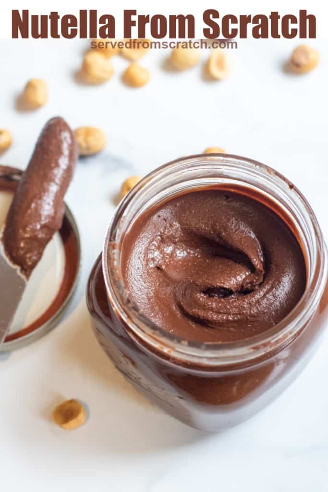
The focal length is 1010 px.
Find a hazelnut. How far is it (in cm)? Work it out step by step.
Position in the image: (69, 414)
Opposite edges: (54, 417), (85, 412)
Apparent span = sqrt((85 - 54)^2 + (417 - 412)^2) = 31 px
True span: about 1.3 cm
Distance from the camera = focal length * true span / apparent span = 1010 * 1.3 / 31 = 42.4 cm
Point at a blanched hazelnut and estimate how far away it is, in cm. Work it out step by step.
Position in the image: (96, 67)
Opposite edges: (88, 51), (104, 81)
Apparent span = sqrt((104 - 88)^2 + (81 - 51)^2) = 34 px
True span: about 1.5 cm
Distance from the camera = focal length * true span / apparent span = 1010 * 1.5 / 34 = 44.6 cm
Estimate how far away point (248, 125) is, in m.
0.438
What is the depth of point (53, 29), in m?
0.455
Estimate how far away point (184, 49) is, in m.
0.444
